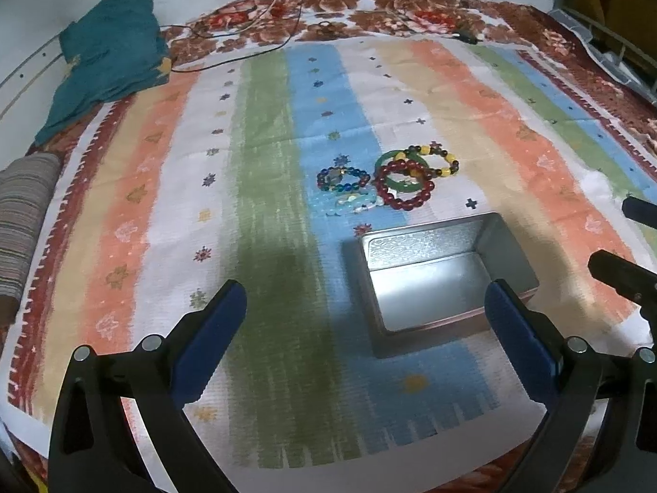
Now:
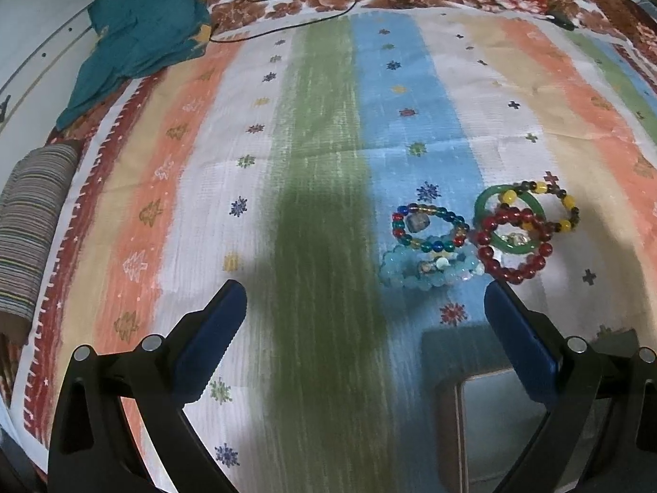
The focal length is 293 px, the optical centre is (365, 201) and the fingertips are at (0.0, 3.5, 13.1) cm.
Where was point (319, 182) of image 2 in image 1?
[265, 161]
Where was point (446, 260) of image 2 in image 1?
[355, 196]
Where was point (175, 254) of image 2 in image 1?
[160, 217]
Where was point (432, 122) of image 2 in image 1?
[345, 118]
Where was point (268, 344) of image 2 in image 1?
[234, 260]
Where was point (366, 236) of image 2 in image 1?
[299, 189]
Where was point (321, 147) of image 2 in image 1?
[265, 140]
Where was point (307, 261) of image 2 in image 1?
[259, 205]
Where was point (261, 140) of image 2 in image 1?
[222, 138]
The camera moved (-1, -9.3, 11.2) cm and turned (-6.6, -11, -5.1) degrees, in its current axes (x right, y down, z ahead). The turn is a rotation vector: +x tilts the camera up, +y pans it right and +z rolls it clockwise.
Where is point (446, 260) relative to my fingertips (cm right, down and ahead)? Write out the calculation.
In image 1: (355, 196)
Lens distortion: small
With the camera's turn undone = (355, 196) rotated by (6.6, 11, 5.1) degrees = (414, 163)
Disparity in y = 163 - 260 = -97 px
Pixels from centre = 163 - 201 = -38 px
Depth = (focal length · move down - pixels from centre · move ahead) / disparity = (293 · (-9.3) - (-38) · 11.2) / (-97) = (-2724.9 - (-425.6)) / (-97) = -2299.3 / (-97) = 23.7 cm
Right of the camera ≈ 6.8 cm
Down from the camera ≈ 4.9 cm
From the fingertips = (right, down, depth) - fingertips = (6.8, 4.9, 23.7) - (0.0, 3.5, 13.1) = (6.8, 1.4, 10.6) cm
Between the fingers? no
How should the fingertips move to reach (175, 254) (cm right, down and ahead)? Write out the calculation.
In image 1: (160, 217)
Lens distortion: too large to triangulate
Depth ≈ 24.8 cm
Right of the camera ≈ -19.2 cm
Down from the camera ≈ 5.3 cm
From the fingertips = (right, down, depth) - fingertips = (-19.2, 5.3, 24.8) - (0.0, 3.5, 13.1) = (-19.2, 1.8, 11.7) cm
Between the fingers? no
